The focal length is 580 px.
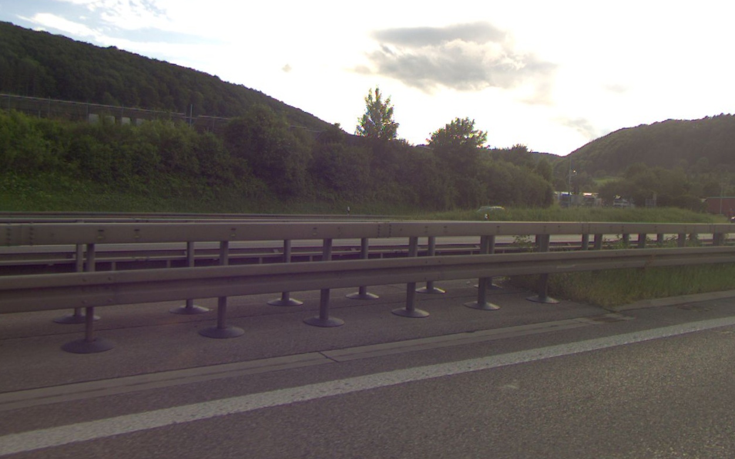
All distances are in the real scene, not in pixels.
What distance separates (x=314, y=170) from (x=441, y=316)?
41973mm

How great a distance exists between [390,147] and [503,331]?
48607 mm

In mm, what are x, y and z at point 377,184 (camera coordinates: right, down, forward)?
(859, -3986, 52601)

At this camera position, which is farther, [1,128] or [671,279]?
[1,128]

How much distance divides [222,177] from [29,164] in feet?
41.9

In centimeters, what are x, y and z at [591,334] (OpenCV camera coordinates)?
(258, 117, 693)

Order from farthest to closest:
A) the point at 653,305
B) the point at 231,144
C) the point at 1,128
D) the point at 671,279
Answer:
the point at 231,144, the point at 1,128, the point at 671,279, the point at 653,305

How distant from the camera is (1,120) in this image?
3226 centimetres

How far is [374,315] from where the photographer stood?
7277 millimetres

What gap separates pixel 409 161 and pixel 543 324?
159 ft

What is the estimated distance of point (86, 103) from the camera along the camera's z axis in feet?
138

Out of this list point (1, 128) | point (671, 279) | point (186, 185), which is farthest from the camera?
point (186, 185)

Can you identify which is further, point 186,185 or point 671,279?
point 186,185

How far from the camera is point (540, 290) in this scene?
9.42 meters

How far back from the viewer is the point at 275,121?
47293 mm

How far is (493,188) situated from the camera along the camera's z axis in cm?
6246

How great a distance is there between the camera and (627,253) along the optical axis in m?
10.1

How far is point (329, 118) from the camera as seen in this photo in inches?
2172

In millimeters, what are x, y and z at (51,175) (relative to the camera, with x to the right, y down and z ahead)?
(-19461, -3162, 34434)

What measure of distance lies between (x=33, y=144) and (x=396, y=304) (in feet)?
110

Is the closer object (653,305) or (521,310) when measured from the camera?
(521,310)

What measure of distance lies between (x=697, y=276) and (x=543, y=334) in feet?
18.3

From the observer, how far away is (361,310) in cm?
755
